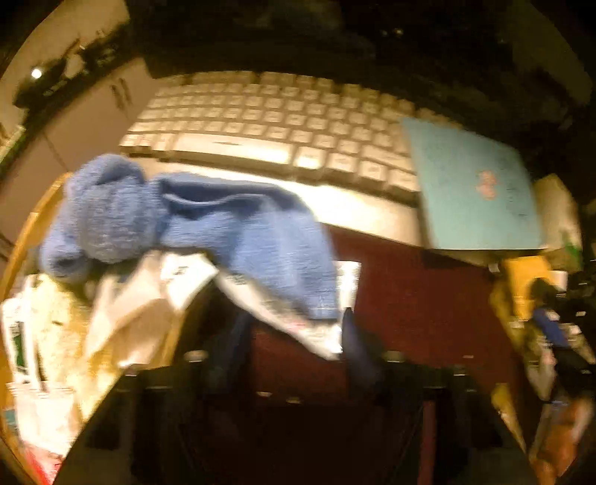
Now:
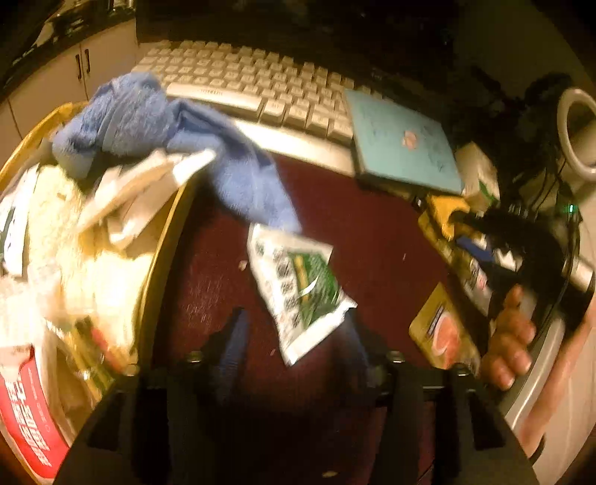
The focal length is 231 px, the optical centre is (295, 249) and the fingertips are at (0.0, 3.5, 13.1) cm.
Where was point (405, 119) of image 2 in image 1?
[478, 154]
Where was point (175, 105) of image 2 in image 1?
[156, 189]
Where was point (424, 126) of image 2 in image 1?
[501, 160]
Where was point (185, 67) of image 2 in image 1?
[197, 109]
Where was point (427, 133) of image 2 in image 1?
[503, 170]
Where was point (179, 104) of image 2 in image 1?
[162, 185]
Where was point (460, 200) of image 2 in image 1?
[541, 259]
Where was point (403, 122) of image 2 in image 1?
[476, 159]
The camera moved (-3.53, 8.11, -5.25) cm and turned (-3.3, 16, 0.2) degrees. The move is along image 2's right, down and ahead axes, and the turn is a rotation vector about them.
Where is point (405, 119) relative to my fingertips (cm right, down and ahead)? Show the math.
In image 1: (478, 154)
Lens distortion: too large to triangulate
Depth by eye ≈ 21.3 cm
Right of the camera ≈ 12.6 cm
Down from the camera ≈ -15.0 cm
From the fingertips = (right, down, depth) - fingertips = (12.6, -15.0, 21.3) - (0.0, 3.5, 13.1) = (12.6, -18.5, 8.2) cm
Between the fingers? no
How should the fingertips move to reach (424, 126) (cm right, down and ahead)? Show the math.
In image 1: (501, 160)
Lens distortion: too large to triangulate
Depth by eye ≈ 22.0 cm
Right of the camera ≈ 15.8 cm
Down from the camera ≈ -15.1 cm
From the fingertips = (right, down, depth) - fingertips = (15.8, -15.1, 22.0) - (0.0, 3.5, 13.1) = (15.8, -18.6, 8.9) cm
Between the fingers? no
